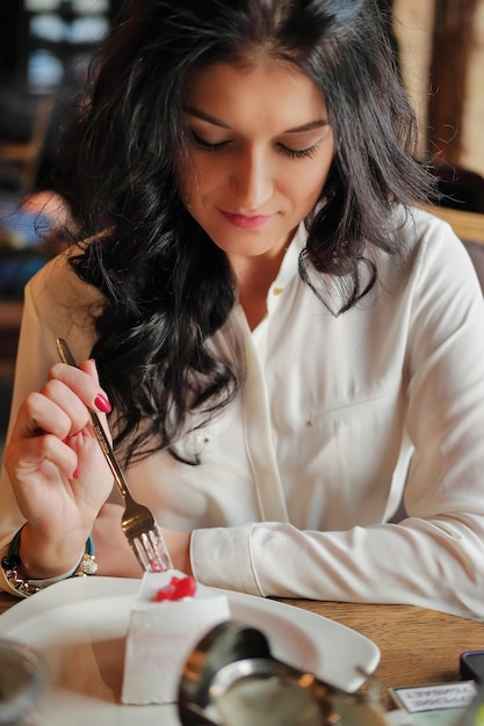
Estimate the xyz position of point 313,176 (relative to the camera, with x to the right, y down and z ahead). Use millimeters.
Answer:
(86, -222, 1193)

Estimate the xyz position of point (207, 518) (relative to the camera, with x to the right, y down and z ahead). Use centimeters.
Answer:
(-5, 22, 140)

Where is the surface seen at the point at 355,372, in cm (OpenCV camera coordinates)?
(16, 1, 139)

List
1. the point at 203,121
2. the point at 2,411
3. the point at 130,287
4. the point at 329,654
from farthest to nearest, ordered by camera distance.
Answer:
the point at 2,411, the point at 130,287, the point at 203,121, the point at 329,654

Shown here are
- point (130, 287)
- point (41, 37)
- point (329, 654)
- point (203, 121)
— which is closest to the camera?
point (329, 654)

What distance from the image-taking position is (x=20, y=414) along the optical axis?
1.05 meters

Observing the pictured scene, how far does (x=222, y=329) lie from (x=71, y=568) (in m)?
0.41

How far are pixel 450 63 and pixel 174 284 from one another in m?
2.38

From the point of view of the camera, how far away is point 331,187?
1318 millimetres

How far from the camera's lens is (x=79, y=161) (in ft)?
4.24

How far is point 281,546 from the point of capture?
1133 mm

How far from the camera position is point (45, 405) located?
3.38 ft

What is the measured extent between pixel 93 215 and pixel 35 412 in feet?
1.24

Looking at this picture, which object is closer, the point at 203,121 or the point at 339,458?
the point at 203,121

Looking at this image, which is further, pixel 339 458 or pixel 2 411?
pixel 2 411

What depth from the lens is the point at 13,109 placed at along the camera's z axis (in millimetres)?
5629

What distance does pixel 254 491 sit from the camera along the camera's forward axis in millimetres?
1396

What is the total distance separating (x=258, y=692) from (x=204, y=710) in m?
0.05

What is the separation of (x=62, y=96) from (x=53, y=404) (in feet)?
1.94

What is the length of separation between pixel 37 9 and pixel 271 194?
5.00m

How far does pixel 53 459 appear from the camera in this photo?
105 cm

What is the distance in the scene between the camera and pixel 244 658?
2.05 ft
